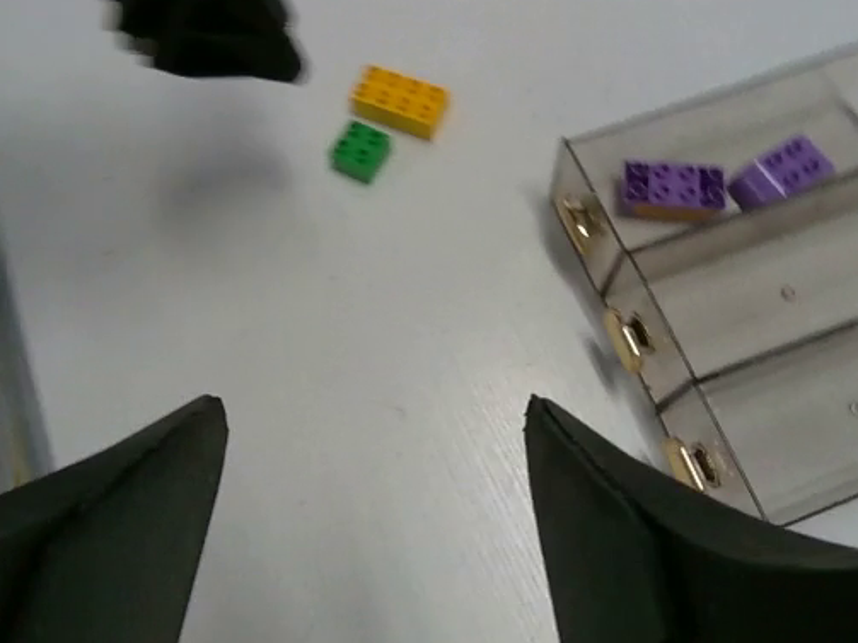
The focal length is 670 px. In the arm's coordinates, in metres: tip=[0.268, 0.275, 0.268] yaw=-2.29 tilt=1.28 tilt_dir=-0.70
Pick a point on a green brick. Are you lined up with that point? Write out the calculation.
Green brick: pixel (359, 154)
Spot straight below the gripper: (411, 537)
Offset right in the image ~ -0.036 m
Offset up in the image ~ 0.246 m
Image right, in the arm's axes = (cos(yaw), sin(yaw)) = (cos(-2.29), sin(-2.29)) = (-0.659, -0.752)
Image up, in the arm's axes = (-sin(yaw), cos(yaw)) = (0.752, -0.659)
Move = offset right * image right + offset up * image up = -0.036 * (-0.659, -0.752) + 0.246 * (0.752, -0.659) = (0.209, -0.135) m
Goal = tip + move = (0.268, 0.275) + (0.209, -0.135) = (0.477, 0.140) m
Distance to move = sqrt(0.209**2 + (-0.135)**2) = 0.249 m
Lined up (within 0.02 m)? 0.249 >= 0.02, so no
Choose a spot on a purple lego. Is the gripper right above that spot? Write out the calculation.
Purple lego: pixel (795, 166)
Spot straight below the gripper: (411, 537)
Offset right in the image ~ 0.247 m
Offset up in the image ~ 0.225 m
Image right, in the arm's axes = (cos(yaw), sin(yaw)) = (cos(-2.29), sin(-2.29)) = (-0.659, -0.752)
Image up, in the arm's axes = (-sin(yaw), cos(yaw)) = (0.752, -0.659)
Move = offset right * image right + offset up * image up = 0.247 * (-0.659, -0.752) + 0.225 * (0.752, -0.659) = (0.006, -0.334) m
Goal = tip + move = (0.268, 0.275) + (0.006, -0.334) = (0.274, -0.059) m
Distance to move = sqrt(0.006**2 + (-0.334)**2) = 0.334 m
Lined up (within 0.02 m)? 0.334 >= 0.02, so no
